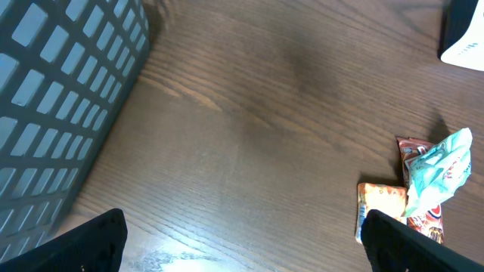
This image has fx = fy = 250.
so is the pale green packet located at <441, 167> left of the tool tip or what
nope

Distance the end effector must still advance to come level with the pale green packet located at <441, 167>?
Roughly 6.8 in ahead of the tips.

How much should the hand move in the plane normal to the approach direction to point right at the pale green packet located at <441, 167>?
You'd move 9.3 in to the right and 3.5 in down.

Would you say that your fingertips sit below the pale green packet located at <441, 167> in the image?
Yep.

